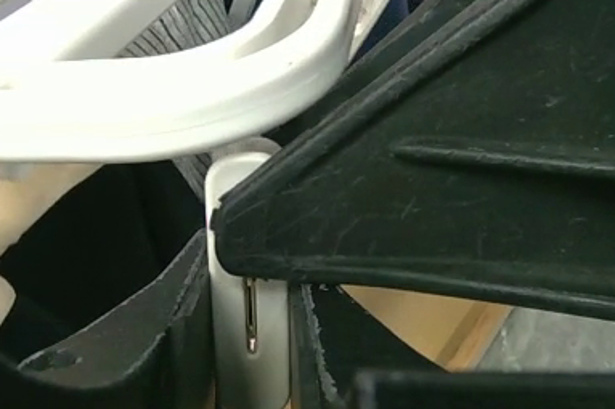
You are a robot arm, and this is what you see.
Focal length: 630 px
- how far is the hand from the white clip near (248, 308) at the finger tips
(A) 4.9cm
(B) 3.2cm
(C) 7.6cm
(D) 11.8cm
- (B)
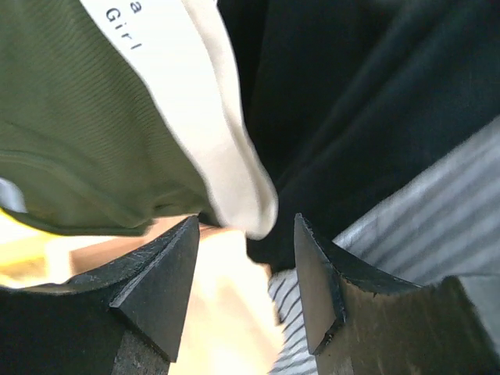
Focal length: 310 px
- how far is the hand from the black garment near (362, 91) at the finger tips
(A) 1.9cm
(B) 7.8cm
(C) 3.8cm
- (B)
